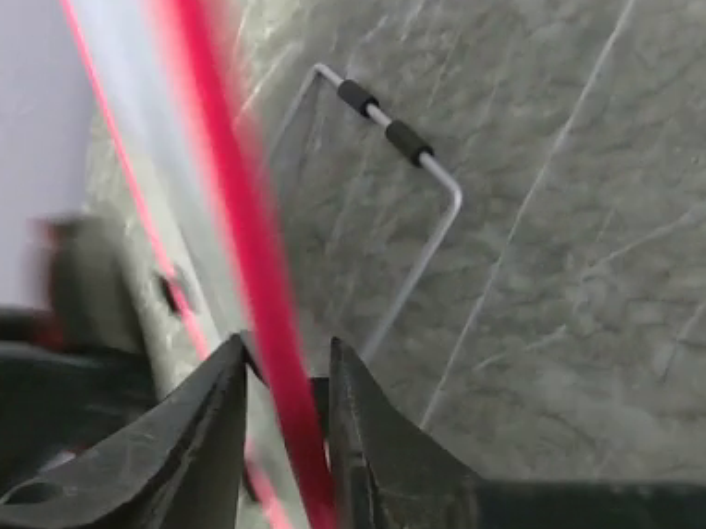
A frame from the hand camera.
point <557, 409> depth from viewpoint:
10 inches
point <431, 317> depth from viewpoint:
12 inches
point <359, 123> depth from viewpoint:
14 inches
